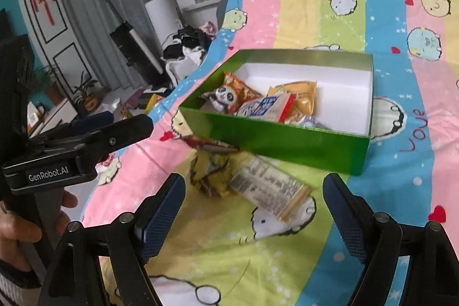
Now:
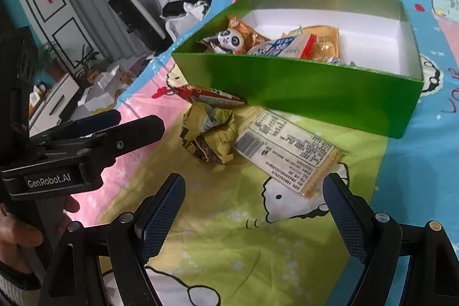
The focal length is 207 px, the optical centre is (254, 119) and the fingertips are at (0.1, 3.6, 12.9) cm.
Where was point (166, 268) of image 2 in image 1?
[177, 275]
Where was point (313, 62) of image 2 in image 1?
[289, 124]
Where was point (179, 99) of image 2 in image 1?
[184, 144]
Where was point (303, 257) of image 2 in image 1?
[281, 264]
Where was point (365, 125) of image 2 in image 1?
[331, 167]
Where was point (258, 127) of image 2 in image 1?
[247, 170]
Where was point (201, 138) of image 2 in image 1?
[205, 179]
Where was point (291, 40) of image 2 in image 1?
[274, 100]
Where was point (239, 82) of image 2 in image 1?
[233, 134]
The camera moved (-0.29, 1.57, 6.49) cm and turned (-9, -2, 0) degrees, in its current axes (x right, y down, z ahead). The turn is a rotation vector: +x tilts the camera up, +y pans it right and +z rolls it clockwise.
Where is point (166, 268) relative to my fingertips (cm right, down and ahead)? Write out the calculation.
In image 1: (177, 275)
Lens distortion: too large to triangulate
Depth by eye ≈ 13.3 cm
Right of the camera ≈ -7.7 cm
Down from the camera ≈ 12.9 cm
Offset = (right, down, depth) - fingertips = (-7.7, 12.9, 13.3) - (0.1, 3.6, 12.9) = (-7.8, 9.3, 0.4) cm
If I closed now, would that point be between the fingertips? no
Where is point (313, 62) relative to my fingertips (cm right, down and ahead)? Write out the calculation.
In image 1: (289, 124)
Lens distortion: too large to triangulate
Depth by eye ≈ 14.8 cm
Right of the camera ≈ 4.4 cm
Down from the camera ≈ -4.4 cm
Offset = (right, down, depth) - fingertips = (4.4, -4.4, 14.8) - (0.1, 3.6, 12.9) = (4.3, -8.0, 1.9) cm
If I closed now, would that point be between the fingertips? no
